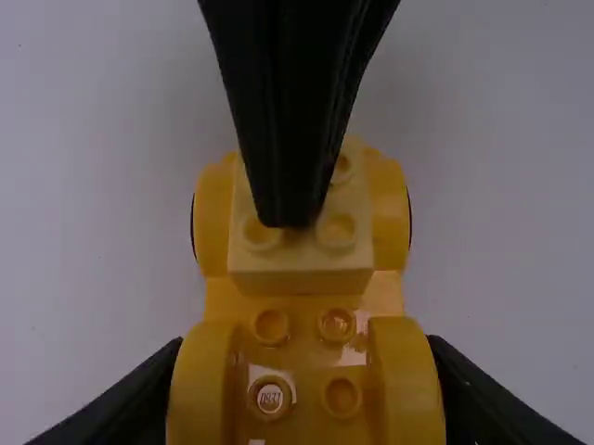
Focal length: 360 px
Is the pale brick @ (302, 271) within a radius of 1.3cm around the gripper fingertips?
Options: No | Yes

No

